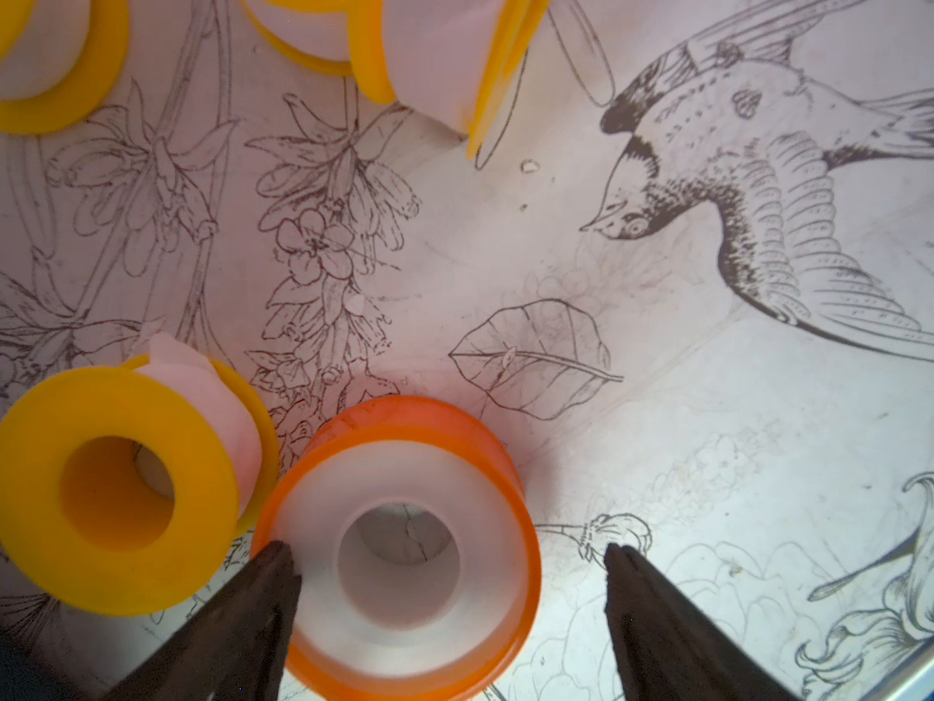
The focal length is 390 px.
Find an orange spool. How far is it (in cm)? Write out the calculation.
Position in the image: (395, 439)
Edge pixels: (303, 583), (529, 516)
Size in the image = √((529 − 303)² + (583 − 516)²) = 236 px
Actual size ≈ 5.4 cm
Distance = focal length × actual size / size in the image = 390 × 5.4 / 236 = 8.9 cm
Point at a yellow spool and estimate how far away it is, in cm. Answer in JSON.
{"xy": [118, 548], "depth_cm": 9.7}
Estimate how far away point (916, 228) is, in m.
0.111
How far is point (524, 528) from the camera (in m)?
0.090
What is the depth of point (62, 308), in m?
0.109
